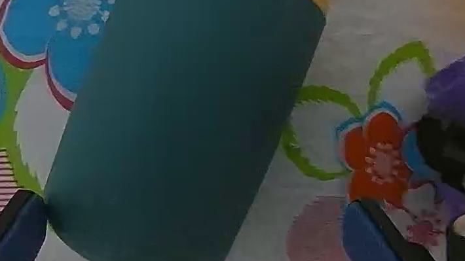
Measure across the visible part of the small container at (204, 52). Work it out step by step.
True size ≈ 6.1 cm
Opposite edges: (91, 61), (280, 136)
Apparent size = sqrt((280 - 91)^2 + (136 - 61)^2) = 203 px
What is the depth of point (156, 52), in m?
0.107
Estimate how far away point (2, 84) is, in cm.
16.6
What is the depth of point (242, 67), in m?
0.107
